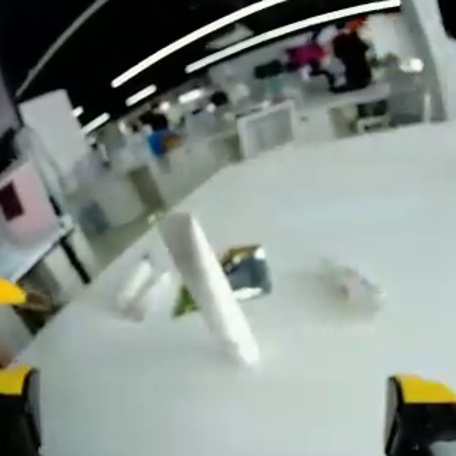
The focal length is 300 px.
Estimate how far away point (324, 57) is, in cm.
396.8
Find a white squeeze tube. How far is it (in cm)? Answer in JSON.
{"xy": [194, 259], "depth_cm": 26.3}
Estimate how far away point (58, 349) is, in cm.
49.1
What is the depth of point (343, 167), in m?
0.741
